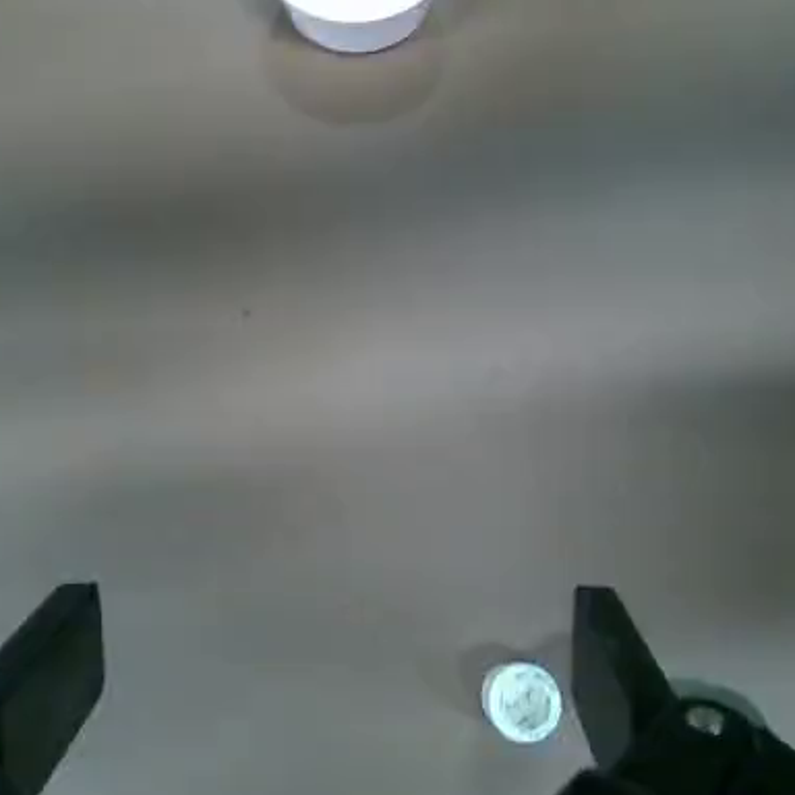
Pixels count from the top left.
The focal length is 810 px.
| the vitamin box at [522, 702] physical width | 0.037 m |
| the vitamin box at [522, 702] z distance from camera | 0.369 m |
